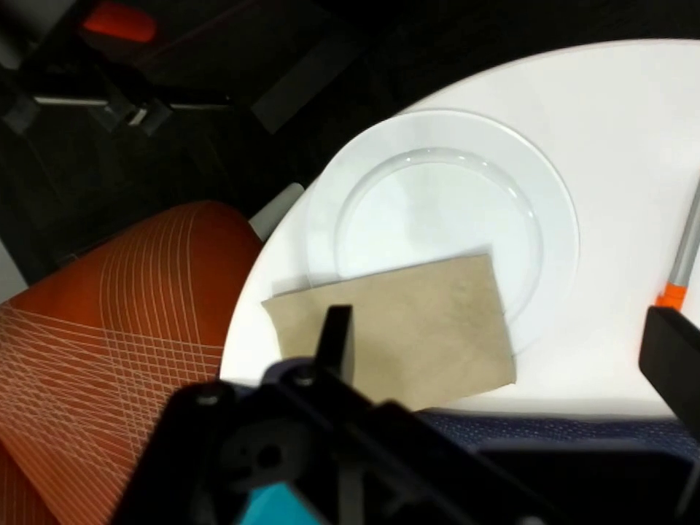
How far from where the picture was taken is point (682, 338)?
0.130 m

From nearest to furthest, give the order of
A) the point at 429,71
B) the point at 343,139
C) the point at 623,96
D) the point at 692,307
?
the point at 623,96, the point at 692,307, the point at 429,71, the point at 343,139

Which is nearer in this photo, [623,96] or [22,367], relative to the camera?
[623,96]

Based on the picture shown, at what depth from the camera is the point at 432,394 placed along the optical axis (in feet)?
1.234

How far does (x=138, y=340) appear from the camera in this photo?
0.764m

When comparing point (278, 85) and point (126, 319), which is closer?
point (126, 319)

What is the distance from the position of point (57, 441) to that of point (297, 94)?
0.705 metres

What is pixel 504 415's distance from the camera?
0.378 meters

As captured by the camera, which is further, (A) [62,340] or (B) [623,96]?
(A) [62,340]

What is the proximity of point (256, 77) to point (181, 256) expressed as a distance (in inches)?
19.85

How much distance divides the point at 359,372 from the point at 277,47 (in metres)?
0.859

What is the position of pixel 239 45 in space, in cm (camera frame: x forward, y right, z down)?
(108.3, -21.6, -42.9)

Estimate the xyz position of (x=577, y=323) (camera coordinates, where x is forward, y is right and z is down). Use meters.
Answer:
(0.346, 0.152, 0.041)

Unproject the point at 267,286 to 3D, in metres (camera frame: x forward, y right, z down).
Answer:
(0.392, -0.059, 0.018)

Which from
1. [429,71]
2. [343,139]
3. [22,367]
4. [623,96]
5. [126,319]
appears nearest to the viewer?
[623,96]

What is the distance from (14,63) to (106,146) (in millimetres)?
1024

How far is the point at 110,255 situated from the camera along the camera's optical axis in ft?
2.621

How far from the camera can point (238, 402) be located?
0.112 meters

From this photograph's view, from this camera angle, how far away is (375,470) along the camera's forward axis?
0.286 feet

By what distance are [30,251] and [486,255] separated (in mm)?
1251

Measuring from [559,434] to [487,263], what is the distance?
0.430 feet

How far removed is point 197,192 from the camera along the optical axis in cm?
118.0

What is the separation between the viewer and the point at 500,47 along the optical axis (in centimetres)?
96.8
